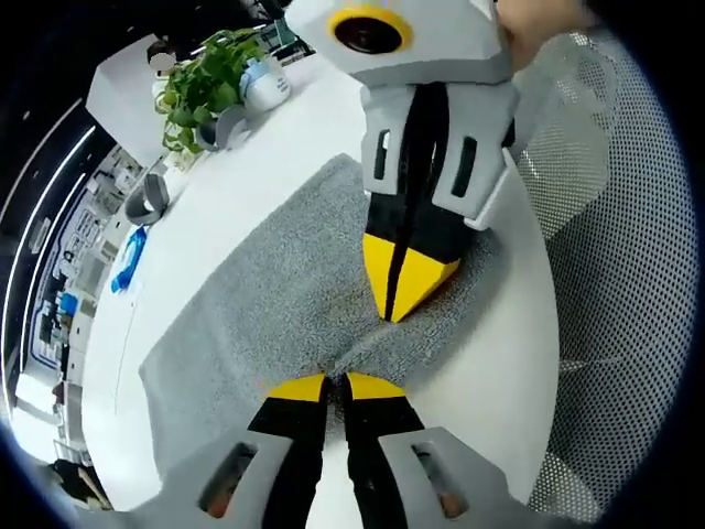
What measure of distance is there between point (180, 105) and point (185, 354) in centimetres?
59.4

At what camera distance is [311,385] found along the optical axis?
0.311 feet

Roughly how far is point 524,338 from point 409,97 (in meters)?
0.15

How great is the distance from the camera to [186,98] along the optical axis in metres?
0.35

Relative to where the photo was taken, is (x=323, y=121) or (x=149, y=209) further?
(x=149, y=209)

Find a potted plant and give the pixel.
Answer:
[204, 84]

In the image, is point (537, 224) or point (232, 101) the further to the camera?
point (232, 101)

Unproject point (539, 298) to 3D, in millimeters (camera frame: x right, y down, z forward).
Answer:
(125, 19, 110)

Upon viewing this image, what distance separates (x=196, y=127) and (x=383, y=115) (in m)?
0.59

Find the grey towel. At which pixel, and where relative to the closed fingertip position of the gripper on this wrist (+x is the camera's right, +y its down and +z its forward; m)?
(266, 287), offset (-0.056, -0.036, 0.043)

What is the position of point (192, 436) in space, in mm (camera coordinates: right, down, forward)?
(-131, 145, 128)

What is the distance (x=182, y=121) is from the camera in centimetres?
39.3

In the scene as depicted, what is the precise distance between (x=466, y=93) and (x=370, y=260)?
3.89 inches

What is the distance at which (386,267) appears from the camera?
120 mm

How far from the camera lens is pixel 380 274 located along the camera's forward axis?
0.12 metres

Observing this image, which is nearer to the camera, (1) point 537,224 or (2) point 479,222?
(2) point 479,222

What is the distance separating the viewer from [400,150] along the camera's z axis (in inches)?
4.00

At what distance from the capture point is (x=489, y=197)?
0.260 feet

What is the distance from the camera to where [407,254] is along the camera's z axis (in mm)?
109
